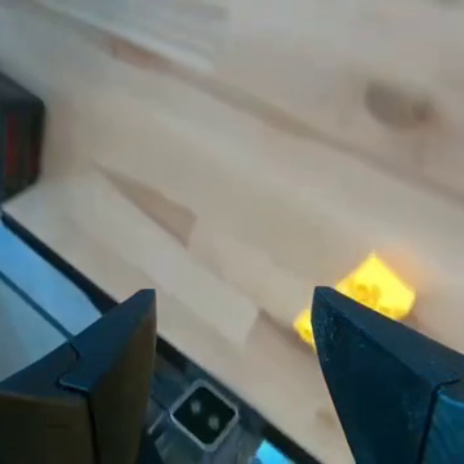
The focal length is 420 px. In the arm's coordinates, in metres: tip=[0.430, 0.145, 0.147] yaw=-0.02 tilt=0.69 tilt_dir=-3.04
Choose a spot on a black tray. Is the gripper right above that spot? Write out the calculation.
Black tray: at (17, 129)
Spot straight below the gripper: (405, 173)
Error right in the picture: about -0.292 m
Error up in the picture: about -0.007 m (measured in the arm's xy plane; from this camera angle, the point appears above the landing spot)
Picture right, in the arm's axes = (cos(yaw), sin(yaw)) = (cos(-0.02), sin(-0.02)) = (1.000, -0.020)
Picture up, in the arm's axes = (-sin(yaw), cos(yaw)) = (0.020, 1.000)
Move = error right * picture right + error up * picture up = -0.292 * (1.000, -0.020) + (-0.007) * (0.020, 1.000) = (-0.292, -0.001) m
Goal = tip + move = (0.430, 0.145) + (-0.292, -0.001) = (0.138, 0.144) m
Distance to move = sqrt((-0.292)^2 + (-0.001)^2) = 0.292 m
Lined up (within 0.02 m)? 0.292 >= 0.02, so no
